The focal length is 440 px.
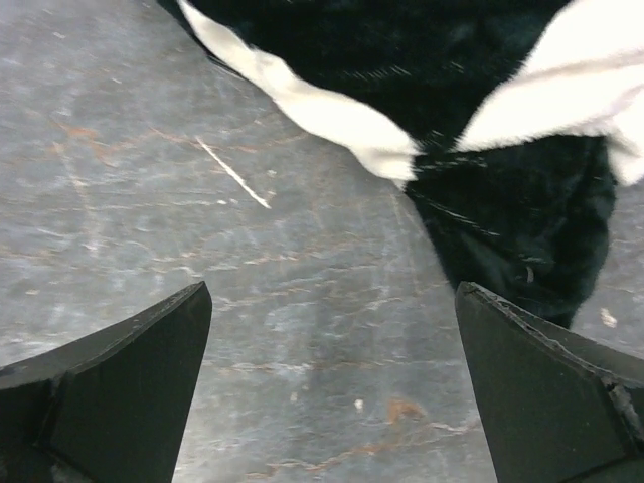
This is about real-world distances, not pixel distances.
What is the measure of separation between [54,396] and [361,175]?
0.217 metres

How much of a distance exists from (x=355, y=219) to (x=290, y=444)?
0.409 ft

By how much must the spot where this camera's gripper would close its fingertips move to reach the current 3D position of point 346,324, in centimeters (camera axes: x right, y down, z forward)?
(1.0, 2.7, 8.4)

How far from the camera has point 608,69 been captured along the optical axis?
174 mm

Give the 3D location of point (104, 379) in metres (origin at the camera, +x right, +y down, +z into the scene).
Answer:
(-0.042, 0.027, 0.084)

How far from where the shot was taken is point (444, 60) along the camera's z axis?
171 millimetres

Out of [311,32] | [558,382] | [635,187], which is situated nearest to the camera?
[558,382]

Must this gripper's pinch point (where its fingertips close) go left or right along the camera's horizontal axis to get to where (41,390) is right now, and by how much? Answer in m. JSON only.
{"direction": "left", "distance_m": 0.047}

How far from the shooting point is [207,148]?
27.5cm

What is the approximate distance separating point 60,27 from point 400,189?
0.270 m

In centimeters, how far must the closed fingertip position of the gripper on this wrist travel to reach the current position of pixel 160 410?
6.4

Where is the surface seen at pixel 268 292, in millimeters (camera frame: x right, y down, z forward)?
(-29, 28, 241)

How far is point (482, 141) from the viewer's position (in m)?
0.188

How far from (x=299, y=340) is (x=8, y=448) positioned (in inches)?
6.86

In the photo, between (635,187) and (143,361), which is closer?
(143,361)

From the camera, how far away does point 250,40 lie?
20.8cm

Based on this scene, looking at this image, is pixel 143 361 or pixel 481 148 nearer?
pixel 143 361

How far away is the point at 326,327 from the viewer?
23.3cm

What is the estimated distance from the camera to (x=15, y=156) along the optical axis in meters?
0.277

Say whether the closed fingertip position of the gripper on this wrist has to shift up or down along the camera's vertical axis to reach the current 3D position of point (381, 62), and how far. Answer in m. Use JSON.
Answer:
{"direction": "up", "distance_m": 0.091}

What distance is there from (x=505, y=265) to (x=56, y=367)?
20.2 centimetres

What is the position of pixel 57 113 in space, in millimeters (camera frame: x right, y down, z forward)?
(-172, -84, 288)

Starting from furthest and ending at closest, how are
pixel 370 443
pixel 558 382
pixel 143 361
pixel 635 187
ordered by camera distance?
pixel 635 187
pixel 370 443
pixel 143 361
pixel 558 382

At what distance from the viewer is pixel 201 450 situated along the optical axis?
0.212 metres

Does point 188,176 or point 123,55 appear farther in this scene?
point 123,55

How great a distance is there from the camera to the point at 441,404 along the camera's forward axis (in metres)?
0.217

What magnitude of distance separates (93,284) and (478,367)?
0.690 feet
